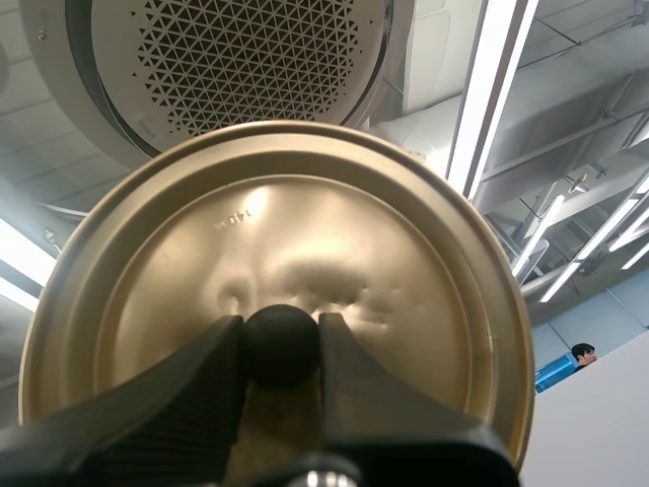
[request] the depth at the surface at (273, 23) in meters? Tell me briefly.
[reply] 1.01 m from the camera.
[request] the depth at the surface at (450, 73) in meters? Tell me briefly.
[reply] 2.07 m from the camera.
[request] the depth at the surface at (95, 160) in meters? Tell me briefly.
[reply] 2.38 m from the camera.
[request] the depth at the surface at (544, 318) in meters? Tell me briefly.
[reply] 4.82 m from the camera.
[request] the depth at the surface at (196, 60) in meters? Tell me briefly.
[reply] 1.00 m from the camera.
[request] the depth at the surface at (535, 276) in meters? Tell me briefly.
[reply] 4.69 m from the camera.
